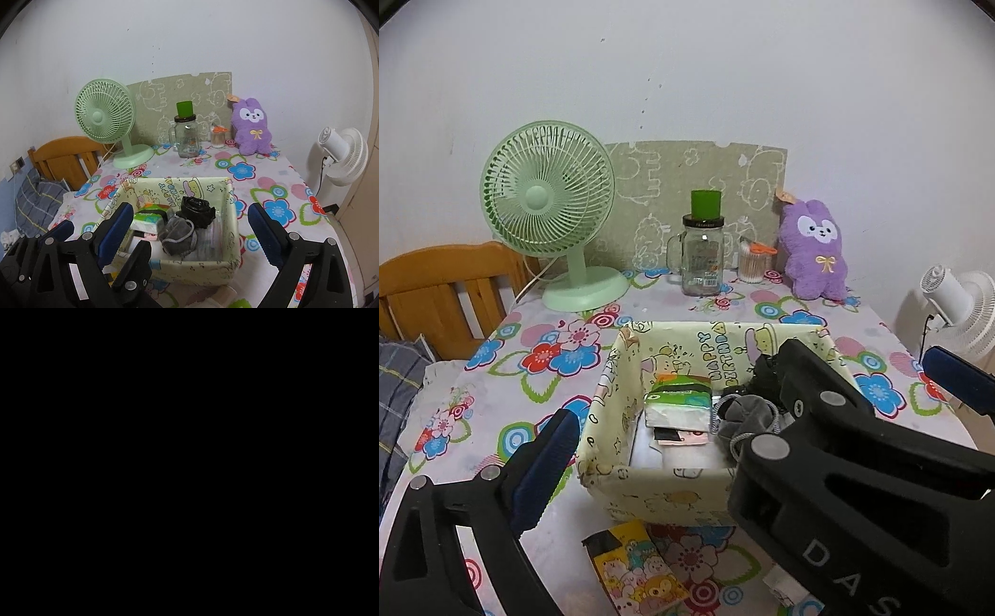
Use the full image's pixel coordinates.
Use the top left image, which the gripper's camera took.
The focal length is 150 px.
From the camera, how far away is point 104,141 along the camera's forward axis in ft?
1.454

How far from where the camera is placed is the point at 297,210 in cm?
25.5

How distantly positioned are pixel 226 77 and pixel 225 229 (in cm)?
52.7

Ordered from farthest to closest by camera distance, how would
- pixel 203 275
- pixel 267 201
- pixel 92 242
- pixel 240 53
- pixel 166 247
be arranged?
pixel 240 53 > pixel 267 201 > pixel 166 247 > pixel 203 275 > pixel 92 242

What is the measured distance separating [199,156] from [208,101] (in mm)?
227

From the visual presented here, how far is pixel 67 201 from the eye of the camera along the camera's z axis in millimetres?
516

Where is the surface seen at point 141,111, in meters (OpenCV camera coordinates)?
(-0.202, -0.180, 0.604)

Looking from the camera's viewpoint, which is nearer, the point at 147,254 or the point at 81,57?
the point at 147,254

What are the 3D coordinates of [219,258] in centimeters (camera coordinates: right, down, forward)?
(4.5, 15.9, 18.9)

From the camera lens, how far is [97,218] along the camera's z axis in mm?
302

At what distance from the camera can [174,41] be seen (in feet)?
1.513

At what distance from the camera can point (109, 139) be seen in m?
0.436

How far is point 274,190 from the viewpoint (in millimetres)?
323

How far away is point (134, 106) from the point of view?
40.9 cm

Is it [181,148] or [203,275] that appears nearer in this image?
[203,275]

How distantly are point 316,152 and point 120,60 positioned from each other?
3.484 ft

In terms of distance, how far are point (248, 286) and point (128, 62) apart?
2.482ft
